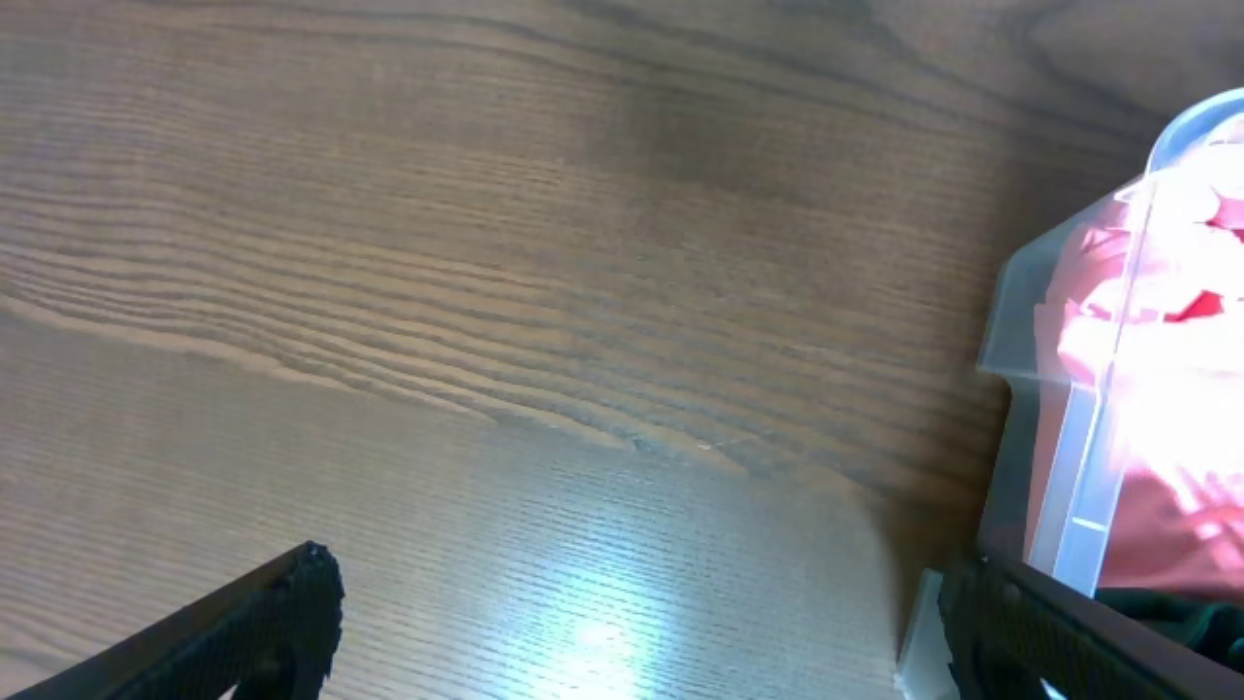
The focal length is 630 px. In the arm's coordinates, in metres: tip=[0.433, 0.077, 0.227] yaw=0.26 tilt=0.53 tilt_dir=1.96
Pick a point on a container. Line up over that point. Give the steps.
Container: pixel (1073, 376)
Spot straight below the gripper: (658, 446)
Gap right in the picture ≈ 0.134 m
Gap up in the picture ≈ 0.033 m
Picture right, in the arm's axes = (cos(yaw), sin(yaw)) = (cos(0.26), sin(0.26)) = (0.966, 0.257)
Picture up, in the arm's axes = (-sin(yaw), cos(yaw)) = (-0.257, 0.966)
Move = gap right · picture right + gap up · picture up = 0.134 · (0.966, 0.257) + 0.033 · (-0.257, 0.966) = (0.121, 0.066) m
Goal = tip + move = (0.433, 0.077) + (0.121, 0.066) = (0.554, 0.143) m
Distance to move = √(0.121² + 0.066²) = 0.138 m
Lined up before moving (within 0.02 m)? 0.138 ≥ 0.02, so no
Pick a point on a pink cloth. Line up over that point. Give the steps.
Pink cloth: pixel (1176, 387)
Spot straight below the gripper: (658, 446)
Gap right in the picture ≈ 0.180 m
Gap up in the picture ≈ 0.030 m
Picture right, in the arm's axes = (cos(yaw), sin(yaw)) = (cos(0.26), sin(0.26)) = (0.966, 0.257)
Picture up, in the arm's axes = (-sin(yaw), cos(yaw)) = (-0.257, 0.966)
Move = gap right · picture right + gap up · picture up = 0.180 · (0.966, 0.257) + 0.030 · (-0.257, 0.966) = (0.166, 0.075) m
Goal = tip + move = (0.433, 0.077) + (0.166, 0.075) = (0.599, 0.152) m
Distance to move = √(0.166² + 0.075²) = 0.182 m
Lined up before moving (within 0.02 m)? 0.182 ≥ 0.02, so no
